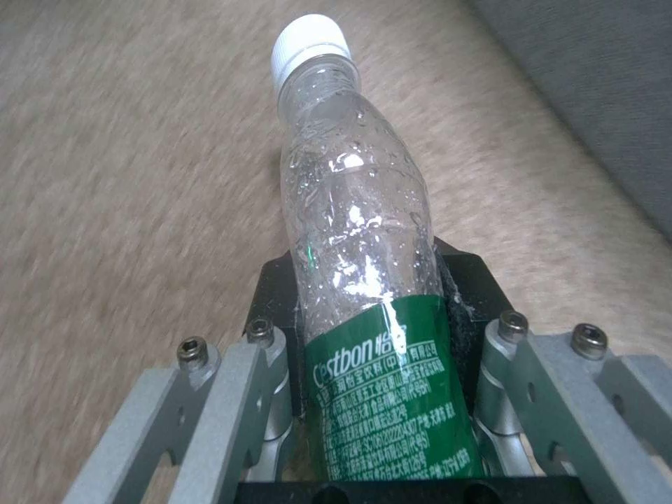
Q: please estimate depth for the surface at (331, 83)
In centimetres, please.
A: 13.3 cm, roughly.
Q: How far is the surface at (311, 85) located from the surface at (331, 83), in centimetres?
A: I get 0.8 cm.
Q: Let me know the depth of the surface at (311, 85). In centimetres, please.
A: 13.5 cm.
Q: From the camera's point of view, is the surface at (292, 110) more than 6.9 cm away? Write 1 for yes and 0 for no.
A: 1
